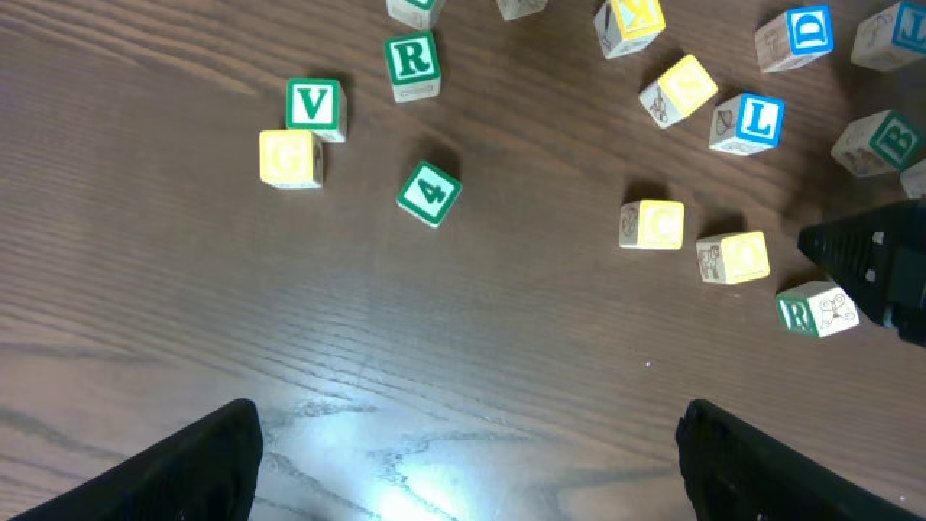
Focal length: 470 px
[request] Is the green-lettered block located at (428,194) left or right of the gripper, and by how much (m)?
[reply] 0.022 left
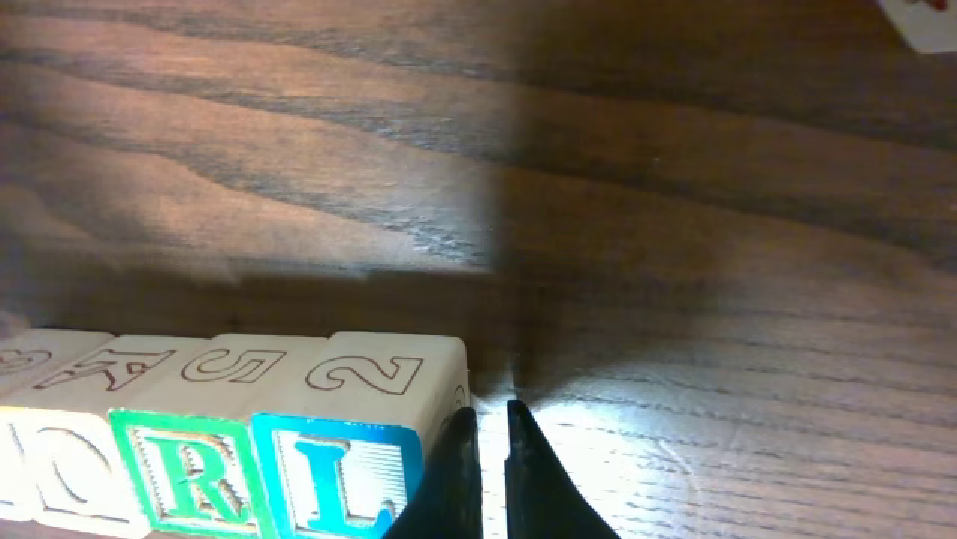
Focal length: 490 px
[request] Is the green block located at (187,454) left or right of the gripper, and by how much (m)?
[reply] 0.050 left
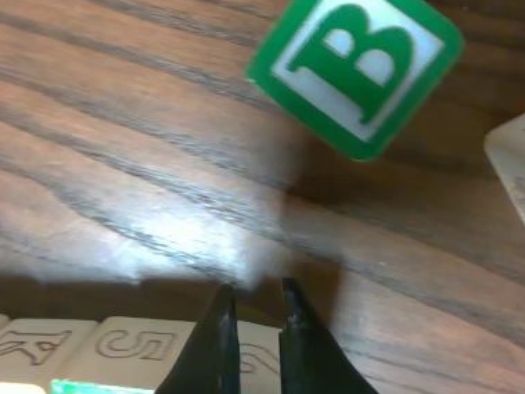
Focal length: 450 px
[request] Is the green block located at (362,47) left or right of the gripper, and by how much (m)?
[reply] 0.022 right
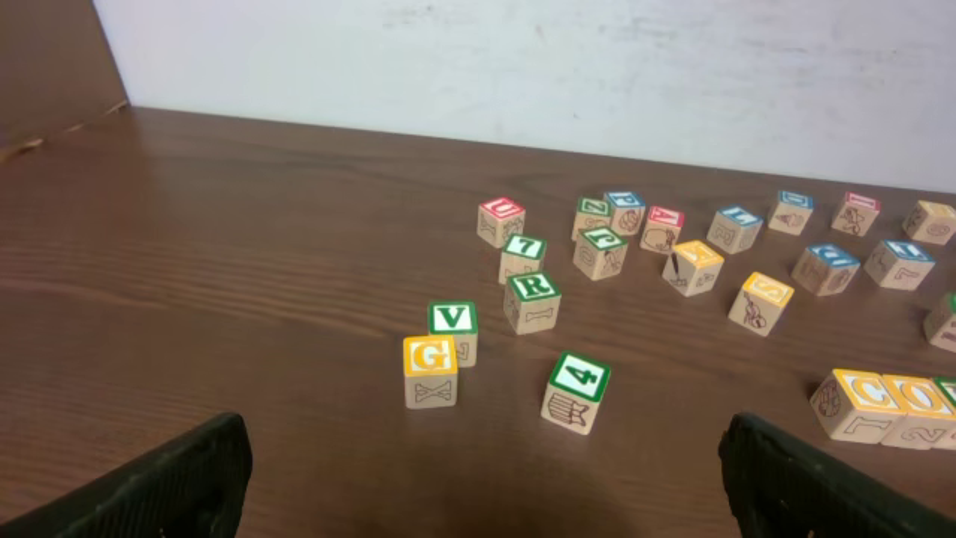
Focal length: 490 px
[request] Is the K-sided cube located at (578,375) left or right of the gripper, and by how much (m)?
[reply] 0.055 right
